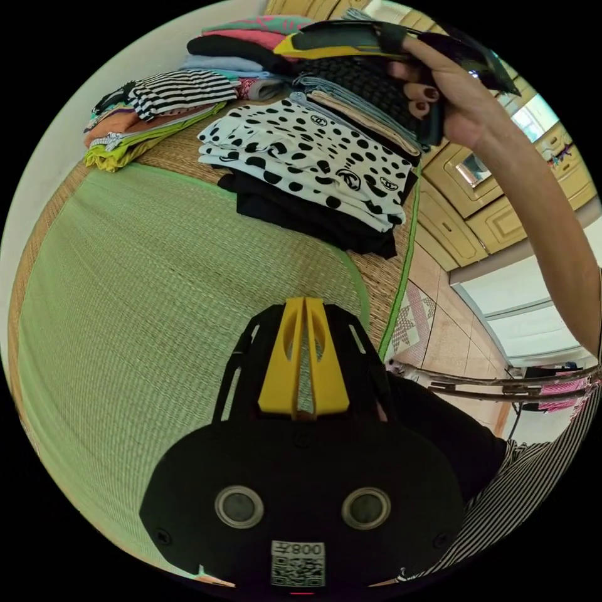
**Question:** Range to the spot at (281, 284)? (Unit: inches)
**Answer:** 5.6 inches

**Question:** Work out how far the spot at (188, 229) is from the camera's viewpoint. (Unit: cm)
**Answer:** 12.9 centimetres

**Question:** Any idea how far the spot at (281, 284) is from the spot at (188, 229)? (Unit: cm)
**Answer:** 9.9 centimetres

